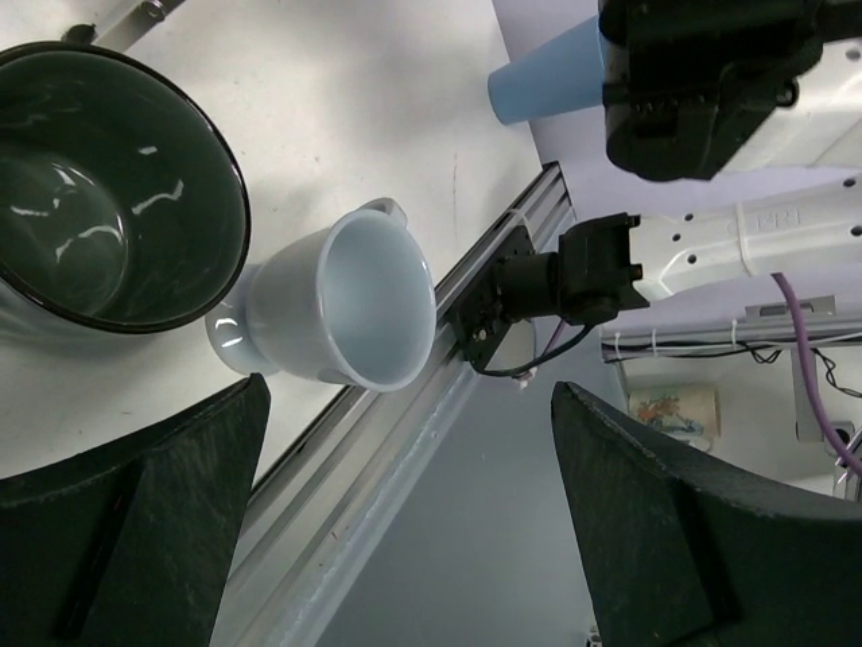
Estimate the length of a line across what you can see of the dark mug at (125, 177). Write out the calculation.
Physical size ≈ 8.8 cm
Edge pixels: (125, 57), (125, 332)
Apparent size = 332 - 57 = 275 px
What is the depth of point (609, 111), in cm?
24.3
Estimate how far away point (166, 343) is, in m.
0.26
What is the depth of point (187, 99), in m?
0.18
